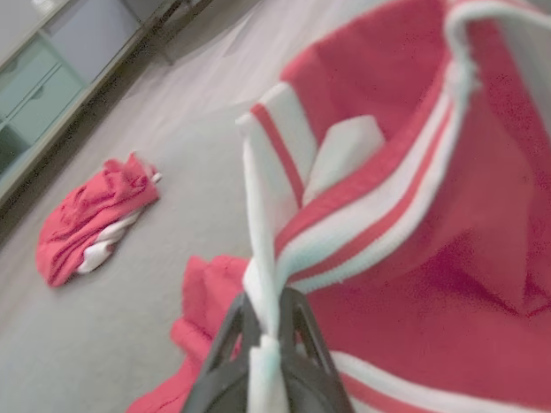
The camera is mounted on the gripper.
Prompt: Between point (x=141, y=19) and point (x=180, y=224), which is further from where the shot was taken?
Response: Point (x=141, y=19)

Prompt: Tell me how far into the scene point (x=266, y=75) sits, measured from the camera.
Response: 156.1 centimeters

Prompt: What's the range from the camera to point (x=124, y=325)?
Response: 34.3 centimeters

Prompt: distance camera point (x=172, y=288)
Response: 33.6 centimeters

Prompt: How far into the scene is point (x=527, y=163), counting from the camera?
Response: 12.1 centimeters

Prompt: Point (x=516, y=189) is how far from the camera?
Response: 12.4 centimeters

